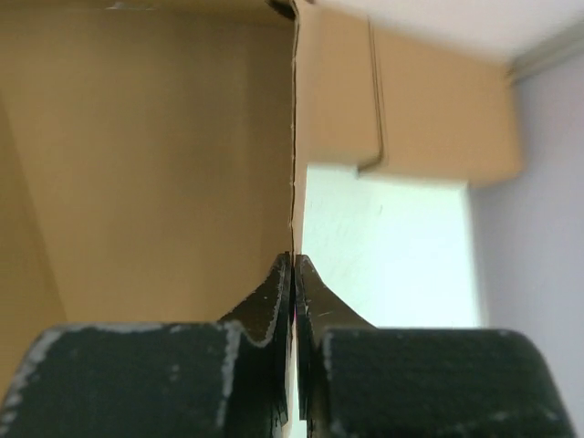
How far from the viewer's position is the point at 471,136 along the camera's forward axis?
0.503 m

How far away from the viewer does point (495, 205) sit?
598 mm

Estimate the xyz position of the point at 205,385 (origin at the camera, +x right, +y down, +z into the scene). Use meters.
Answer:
(-0.008, 0.014, 0.031)

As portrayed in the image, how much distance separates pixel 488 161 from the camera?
0.512 meters

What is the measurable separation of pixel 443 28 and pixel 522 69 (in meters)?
0.169

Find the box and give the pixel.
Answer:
(155,164)

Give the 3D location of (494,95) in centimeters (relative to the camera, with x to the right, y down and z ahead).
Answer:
(30.2, -19.2, 53.9)

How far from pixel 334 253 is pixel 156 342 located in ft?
1.403

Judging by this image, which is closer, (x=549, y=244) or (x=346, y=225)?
(x=346, y=225)

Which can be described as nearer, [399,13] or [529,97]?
[399,13]

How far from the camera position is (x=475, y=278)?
22.38 inches

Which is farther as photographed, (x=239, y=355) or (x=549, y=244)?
(x=549, y=244)

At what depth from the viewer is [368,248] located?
0.478m

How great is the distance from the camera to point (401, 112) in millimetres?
453

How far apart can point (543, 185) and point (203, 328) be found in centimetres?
63.2

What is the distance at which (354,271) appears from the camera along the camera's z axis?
46.4cm

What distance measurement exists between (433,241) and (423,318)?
114 millimetres

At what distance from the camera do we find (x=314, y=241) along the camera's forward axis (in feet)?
1.461
